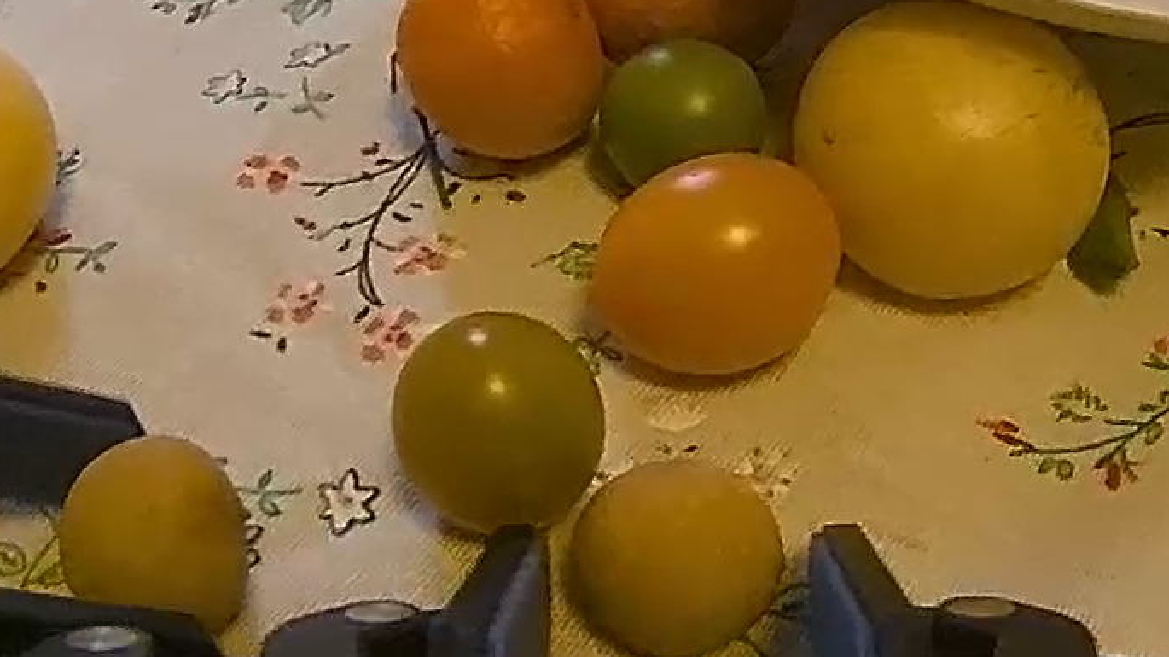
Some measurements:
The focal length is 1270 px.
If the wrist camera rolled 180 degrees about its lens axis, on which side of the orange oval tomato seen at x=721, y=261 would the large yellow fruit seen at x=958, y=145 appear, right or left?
Left
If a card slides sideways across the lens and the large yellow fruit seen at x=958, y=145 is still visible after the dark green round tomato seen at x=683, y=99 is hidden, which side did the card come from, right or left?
Left
